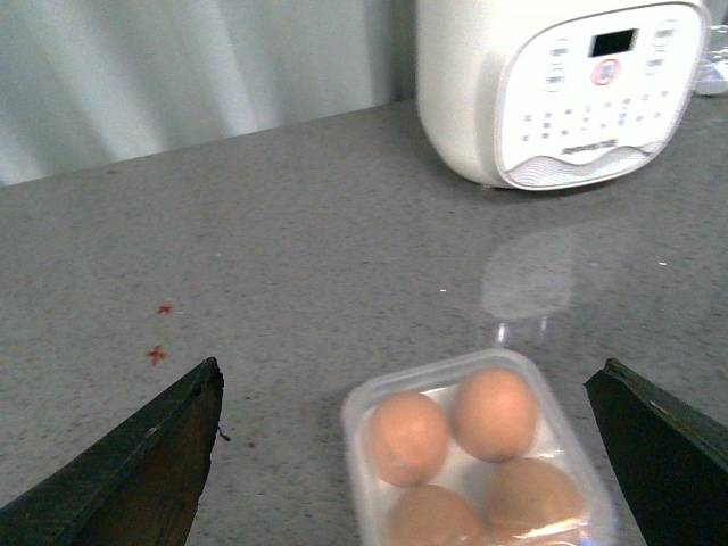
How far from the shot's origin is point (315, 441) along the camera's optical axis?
0.855ft

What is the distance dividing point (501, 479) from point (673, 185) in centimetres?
33.6

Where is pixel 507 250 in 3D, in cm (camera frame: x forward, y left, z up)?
(35.8, -11.4, 2.3)

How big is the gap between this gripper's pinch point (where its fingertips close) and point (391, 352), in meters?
0.20

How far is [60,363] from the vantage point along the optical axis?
32.9 centimetres

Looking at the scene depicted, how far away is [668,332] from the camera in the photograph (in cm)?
28.5

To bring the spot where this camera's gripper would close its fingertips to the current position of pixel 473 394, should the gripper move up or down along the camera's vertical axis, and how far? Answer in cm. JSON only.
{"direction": "down", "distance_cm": 3.1}

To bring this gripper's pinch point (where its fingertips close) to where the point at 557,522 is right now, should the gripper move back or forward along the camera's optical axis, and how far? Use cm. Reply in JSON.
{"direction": "forward", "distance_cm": 6.9}

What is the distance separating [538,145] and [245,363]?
26.8 cm

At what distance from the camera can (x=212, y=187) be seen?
48.8 cm

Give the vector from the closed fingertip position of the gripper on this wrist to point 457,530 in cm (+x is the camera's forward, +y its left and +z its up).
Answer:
(7.0, -2.7, -7.4)

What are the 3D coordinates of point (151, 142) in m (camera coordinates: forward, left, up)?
(0.559, 0.262, 0.170)

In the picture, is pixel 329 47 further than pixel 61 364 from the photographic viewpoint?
Yes

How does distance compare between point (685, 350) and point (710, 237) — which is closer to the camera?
point (685, 350)

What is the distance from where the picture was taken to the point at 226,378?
30.1cm

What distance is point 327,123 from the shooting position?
1.855 feet

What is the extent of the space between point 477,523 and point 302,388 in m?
0.14

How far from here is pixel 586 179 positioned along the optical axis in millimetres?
369

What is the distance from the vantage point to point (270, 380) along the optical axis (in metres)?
0.30

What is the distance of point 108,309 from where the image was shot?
1.197ft

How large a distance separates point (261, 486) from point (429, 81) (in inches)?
13.45

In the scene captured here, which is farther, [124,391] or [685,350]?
[124,391]

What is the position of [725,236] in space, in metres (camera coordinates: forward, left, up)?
(0.339, -0.273, 0.033)

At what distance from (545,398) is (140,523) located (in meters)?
0.20

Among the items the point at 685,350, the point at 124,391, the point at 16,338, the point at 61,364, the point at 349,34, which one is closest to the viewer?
the point at 685,350

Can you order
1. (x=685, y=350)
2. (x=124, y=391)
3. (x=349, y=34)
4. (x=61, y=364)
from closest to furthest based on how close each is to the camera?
(x=685, y=350), (x=124, y=391), (x=61, y=364), (x=349, y=34)

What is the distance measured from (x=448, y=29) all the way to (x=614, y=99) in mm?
132
